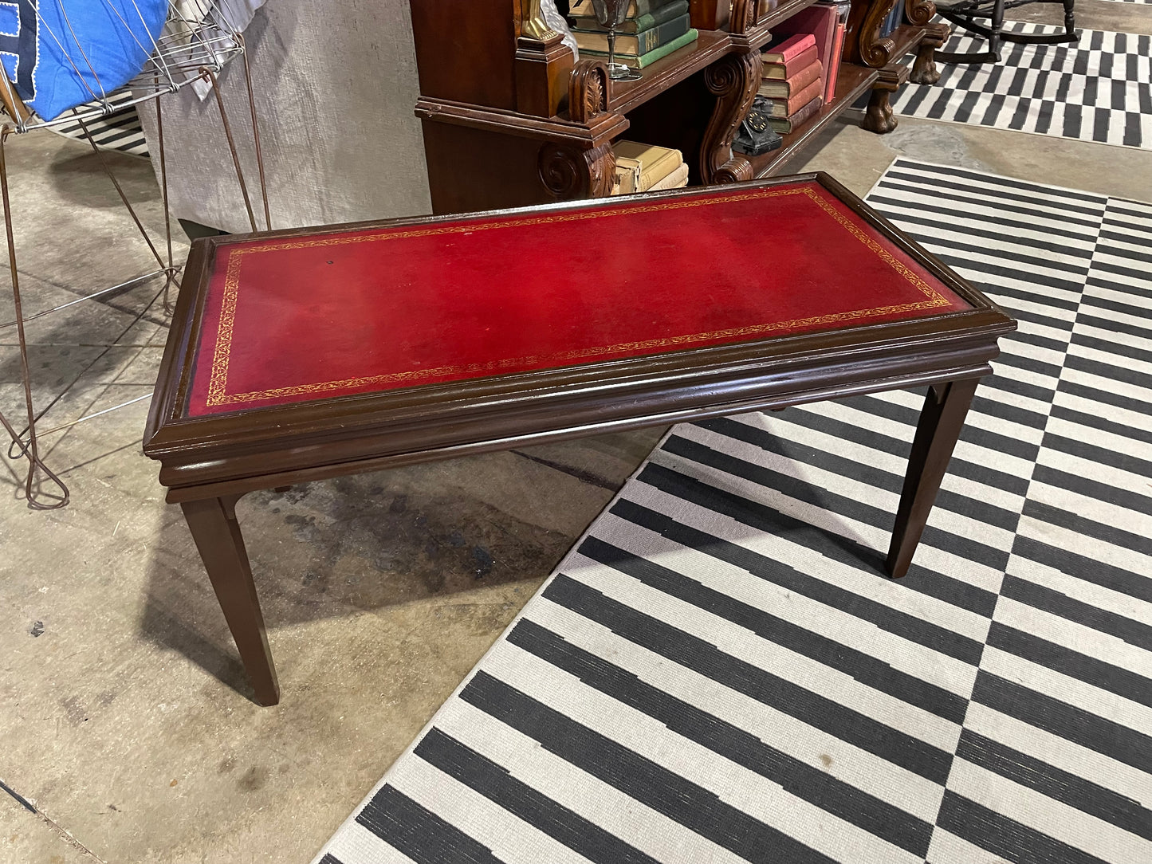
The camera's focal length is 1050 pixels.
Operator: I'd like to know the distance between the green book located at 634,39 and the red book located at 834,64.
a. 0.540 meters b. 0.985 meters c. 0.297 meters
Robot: b. 0.985 meters
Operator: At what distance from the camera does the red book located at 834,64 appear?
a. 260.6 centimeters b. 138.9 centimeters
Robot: a. 260.6 centimeters
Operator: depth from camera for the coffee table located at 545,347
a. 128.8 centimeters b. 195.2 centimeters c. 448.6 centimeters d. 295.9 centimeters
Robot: a. 128.8 centimeters
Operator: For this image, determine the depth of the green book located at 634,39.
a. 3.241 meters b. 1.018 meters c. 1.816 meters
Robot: c. 1.816 meters
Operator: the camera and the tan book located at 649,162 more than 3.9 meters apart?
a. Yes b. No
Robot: b. No
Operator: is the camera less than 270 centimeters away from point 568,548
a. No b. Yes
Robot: b. Yes
